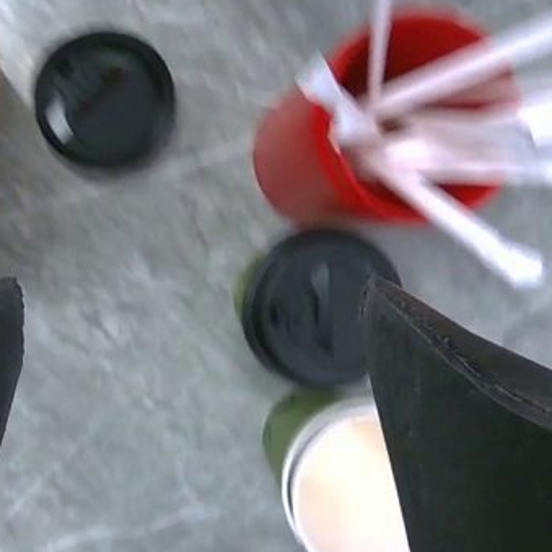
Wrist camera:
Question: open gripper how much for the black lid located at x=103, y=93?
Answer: Around 9.0 centimeters

